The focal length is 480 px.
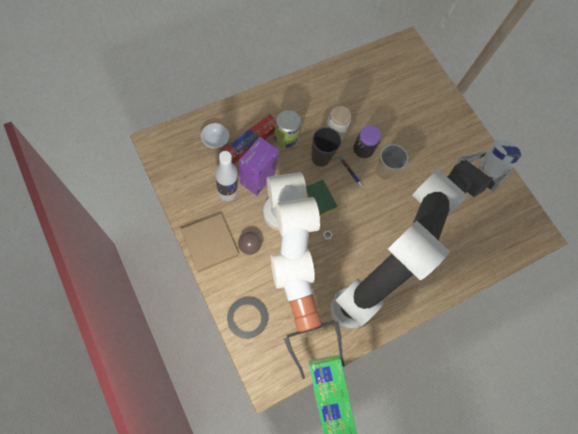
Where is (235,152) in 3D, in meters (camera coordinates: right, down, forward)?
(-0.162, -0.193, 1.438)

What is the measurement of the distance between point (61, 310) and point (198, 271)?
107.0 cm

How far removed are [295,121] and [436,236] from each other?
59.1cm

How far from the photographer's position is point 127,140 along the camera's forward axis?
7.803 ft

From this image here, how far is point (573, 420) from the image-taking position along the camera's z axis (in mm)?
2133

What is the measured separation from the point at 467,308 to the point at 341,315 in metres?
1.179

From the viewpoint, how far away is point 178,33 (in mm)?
2625

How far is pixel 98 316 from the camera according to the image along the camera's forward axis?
3.920 feet

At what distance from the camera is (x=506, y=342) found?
7.286ft

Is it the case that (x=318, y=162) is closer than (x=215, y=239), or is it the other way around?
(x=215, y=239)

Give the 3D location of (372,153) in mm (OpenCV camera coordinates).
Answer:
(262, -198, 1511)

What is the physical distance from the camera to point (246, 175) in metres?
1.363

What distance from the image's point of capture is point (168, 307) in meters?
2.124

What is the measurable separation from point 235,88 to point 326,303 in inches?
61.00

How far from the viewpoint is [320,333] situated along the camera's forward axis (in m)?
1.325

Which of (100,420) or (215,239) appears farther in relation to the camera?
(100,420)

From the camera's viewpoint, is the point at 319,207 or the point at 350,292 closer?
the point at 350,292
